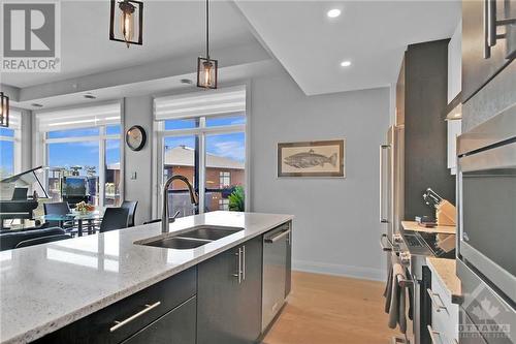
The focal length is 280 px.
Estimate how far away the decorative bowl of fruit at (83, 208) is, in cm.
483.8
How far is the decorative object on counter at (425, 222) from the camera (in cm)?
251.4
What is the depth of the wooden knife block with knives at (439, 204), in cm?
237.3
